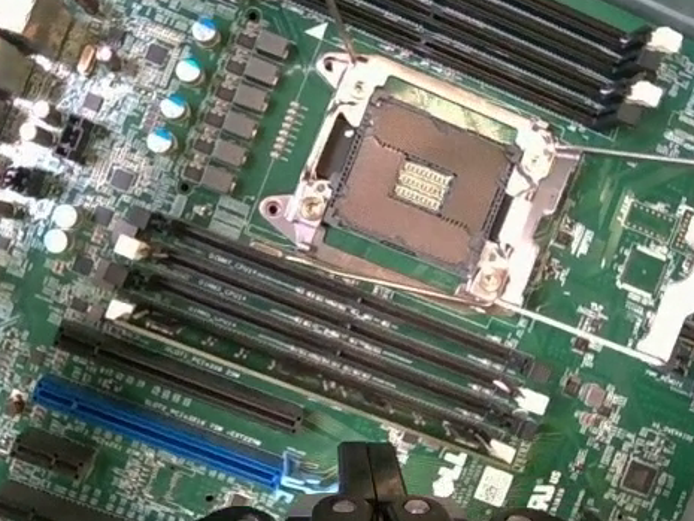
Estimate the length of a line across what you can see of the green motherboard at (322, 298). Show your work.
True span ≈ 26.6 cm
Edges: (7, 219), (691, 392)
Span in pixels = √((691 − 7)² + (392 − 219)²) = 706 px
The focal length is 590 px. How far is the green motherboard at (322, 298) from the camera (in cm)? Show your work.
Distance from the camera = focal length × true span / span in pixels = 590 × 26.6 / 706 = 22.2 cm
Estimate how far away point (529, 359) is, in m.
0.206
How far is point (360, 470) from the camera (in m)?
0.128
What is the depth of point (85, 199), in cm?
21.0
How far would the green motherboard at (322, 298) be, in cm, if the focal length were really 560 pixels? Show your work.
Distance from the camera = focal length × true span / span in pixels = 560 × 26.6 / 706 = 21.1 cm
